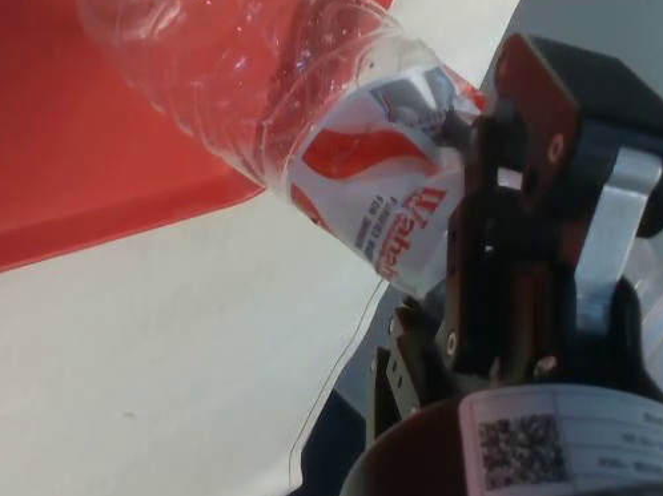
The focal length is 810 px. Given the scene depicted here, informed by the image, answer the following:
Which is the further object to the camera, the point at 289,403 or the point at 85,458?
the point at 289,403

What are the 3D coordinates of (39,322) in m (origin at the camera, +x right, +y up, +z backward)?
(-0.136, -0.035, -0.385)

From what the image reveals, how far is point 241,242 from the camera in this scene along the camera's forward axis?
47.7 centimetres

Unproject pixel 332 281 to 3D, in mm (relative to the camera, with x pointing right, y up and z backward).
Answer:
(0, -25, -608)

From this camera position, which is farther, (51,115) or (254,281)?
(254,281)

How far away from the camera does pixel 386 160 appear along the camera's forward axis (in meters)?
0.21

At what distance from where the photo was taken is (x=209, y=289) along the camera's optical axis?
1.581ft

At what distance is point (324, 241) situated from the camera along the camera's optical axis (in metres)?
0.56

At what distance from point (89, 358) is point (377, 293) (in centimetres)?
31.0

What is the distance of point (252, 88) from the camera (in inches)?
9.53

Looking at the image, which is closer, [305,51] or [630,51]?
[305,51]

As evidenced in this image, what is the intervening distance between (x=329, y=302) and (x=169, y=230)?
0.758 feet

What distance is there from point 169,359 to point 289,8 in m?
0.30

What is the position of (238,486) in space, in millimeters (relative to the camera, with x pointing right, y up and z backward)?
(-83, -215, -728)

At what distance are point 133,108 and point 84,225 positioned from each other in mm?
58

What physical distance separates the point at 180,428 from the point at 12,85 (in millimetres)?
330

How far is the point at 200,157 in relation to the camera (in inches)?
15.55

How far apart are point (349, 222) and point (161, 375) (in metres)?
0.32

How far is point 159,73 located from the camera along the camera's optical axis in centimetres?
26.4

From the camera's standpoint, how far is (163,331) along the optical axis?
18.55 inches

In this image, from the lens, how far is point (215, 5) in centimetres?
25.0

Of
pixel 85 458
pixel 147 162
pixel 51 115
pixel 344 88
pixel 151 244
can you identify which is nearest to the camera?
pixel 344 88

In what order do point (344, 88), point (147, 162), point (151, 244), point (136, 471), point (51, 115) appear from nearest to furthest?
point (344, 88) < point (51, 115) < point (147, 162) < point (151, 244) < point (136, 471)
